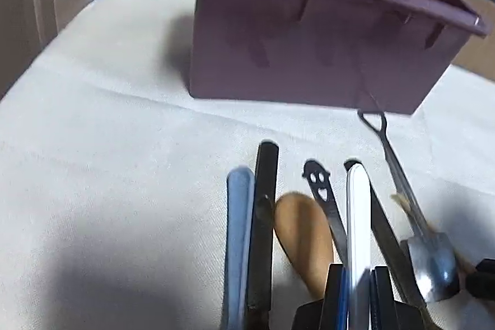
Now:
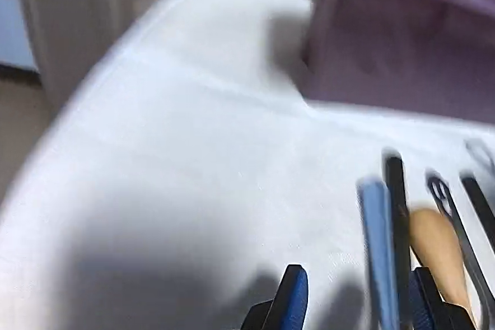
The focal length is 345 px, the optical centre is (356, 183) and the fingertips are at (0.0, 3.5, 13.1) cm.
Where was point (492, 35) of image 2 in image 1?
[366, 15]
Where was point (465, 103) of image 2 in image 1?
[355, 88]
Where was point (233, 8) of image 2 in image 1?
[140, 13]
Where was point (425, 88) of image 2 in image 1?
[307, 76]
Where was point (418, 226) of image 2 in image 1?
[282, 213]
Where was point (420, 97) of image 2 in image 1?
[304, 85]
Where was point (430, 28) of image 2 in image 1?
[295, 15]
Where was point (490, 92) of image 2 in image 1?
[378, 74]
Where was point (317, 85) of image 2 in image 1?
[198, 80]
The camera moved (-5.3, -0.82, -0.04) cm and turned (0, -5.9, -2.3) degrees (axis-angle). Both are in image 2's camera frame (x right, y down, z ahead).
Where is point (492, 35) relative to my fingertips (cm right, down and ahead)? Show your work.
Same point in image 1: (366, 15)
Lens distortion: too large to triangulate
Estimated depth ≈ 18.2 cm
Right of the camera ≈ 8.2 cm
Down from the camera ≈ -8.9 cm
From the fingertips = (right, down, depth) - fingertips = (8.2, -8.9, 18.2) - (0.0, 3.5, 13.1) = (8.2, -12.4, 5.1) cm
If I closed now, would that point be between the fingertips? no
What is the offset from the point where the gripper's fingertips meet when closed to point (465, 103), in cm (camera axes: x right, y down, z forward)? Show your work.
Same point in image 1: (355, 88)
Lens distortion: too large to triangulate
Estimated depth ≈ 23.7 cm
Right of the camera ≈ 7.9 cm
Down from the camera ≈ -5.8 cm
From the fingertips = (right, down, depth) - fingertips = (7.9, -5.8, 23.7) - (0.0, 3.5, 13.1) = (7.9, -9.3, 10.6) cm
If I closed now, would that point be between the fingertips? no
